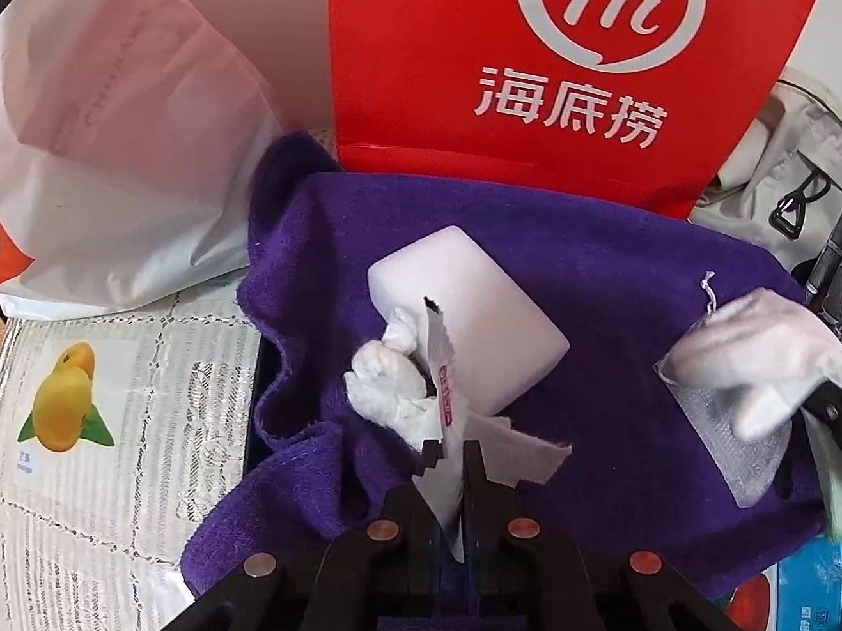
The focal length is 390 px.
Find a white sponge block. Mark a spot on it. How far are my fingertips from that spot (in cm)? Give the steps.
Where the fingertips would meet: pixel (447, 455), depth: about 13.1 cm
White sponge block: pixel (506, 342), depth: about 15.5 cm
Ahead = object depth - fingertip depth = 15.5 - 13.1 = 2.4 cm
Right of the fingertips: about 2.3 cm
Down from the fingertips: about -3.9 cm
Straight-line distance = sqrt(ahead^2 + right^2 + down^2) = sqrt(2.4^2 + 2.3^2 + (-3.9)^2) = 5.1 cm
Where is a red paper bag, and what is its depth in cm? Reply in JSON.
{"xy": [605, 53], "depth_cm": 12.4}
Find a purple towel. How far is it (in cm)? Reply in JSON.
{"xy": [612, 273], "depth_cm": 22.0}
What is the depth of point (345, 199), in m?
0.181
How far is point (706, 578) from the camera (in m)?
0.128
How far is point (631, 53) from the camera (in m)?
0.122
